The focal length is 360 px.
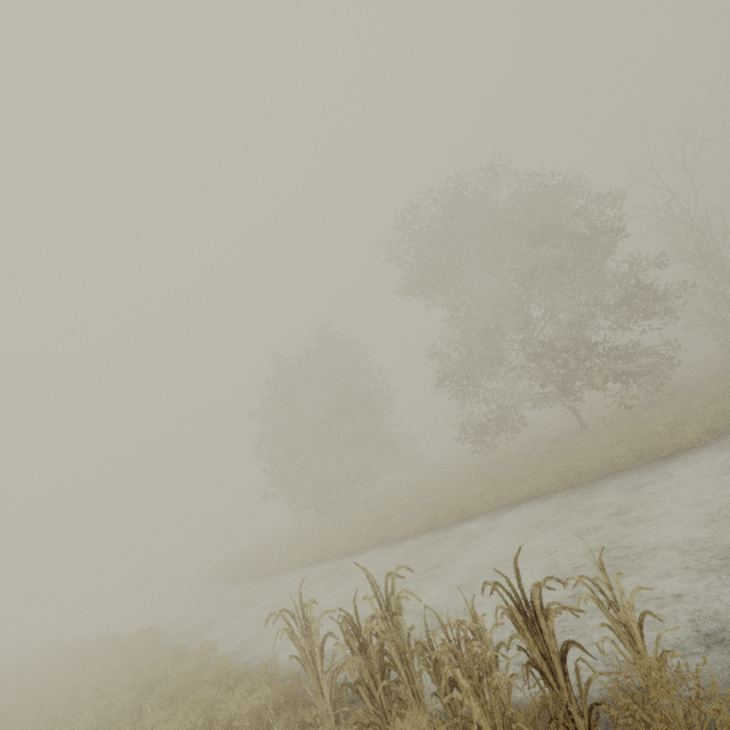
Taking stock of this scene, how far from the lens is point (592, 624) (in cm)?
548

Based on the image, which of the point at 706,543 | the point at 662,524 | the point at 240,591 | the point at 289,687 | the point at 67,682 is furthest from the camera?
the point at 240,591

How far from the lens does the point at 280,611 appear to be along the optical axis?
592cm

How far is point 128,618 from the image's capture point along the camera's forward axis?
28703mm

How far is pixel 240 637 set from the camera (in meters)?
11.8

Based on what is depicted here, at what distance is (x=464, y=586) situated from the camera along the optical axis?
8.72 m

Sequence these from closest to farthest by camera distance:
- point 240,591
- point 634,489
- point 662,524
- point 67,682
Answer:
point 662,524, point 634,489, point 67,682, point 240,591

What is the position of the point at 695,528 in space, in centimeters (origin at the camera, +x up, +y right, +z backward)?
(-315, 636, -703)

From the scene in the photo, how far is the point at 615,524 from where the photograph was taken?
8.65m

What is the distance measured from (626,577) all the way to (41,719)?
47.5 ft

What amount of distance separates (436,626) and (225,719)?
4.05 meters

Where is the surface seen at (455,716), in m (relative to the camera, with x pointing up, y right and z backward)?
(-3.84, 0.99, -3.98)

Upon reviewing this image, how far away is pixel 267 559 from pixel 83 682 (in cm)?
1014

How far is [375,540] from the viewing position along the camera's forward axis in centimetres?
1670

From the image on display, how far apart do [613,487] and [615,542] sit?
12.6 feet

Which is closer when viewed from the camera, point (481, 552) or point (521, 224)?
point (481, 552)

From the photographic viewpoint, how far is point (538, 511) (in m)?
11.7

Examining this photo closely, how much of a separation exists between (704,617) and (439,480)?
20.6 metres

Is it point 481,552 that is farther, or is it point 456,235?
point 456,235

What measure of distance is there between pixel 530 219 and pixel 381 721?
20481 millimetres

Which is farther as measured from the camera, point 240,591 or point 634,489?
point 240,591

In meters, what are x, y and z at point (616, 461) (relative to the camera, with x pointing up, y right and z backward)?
(-3.35, 8.73, -12.67)

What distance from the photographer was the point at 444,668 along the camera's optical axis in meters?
3.87
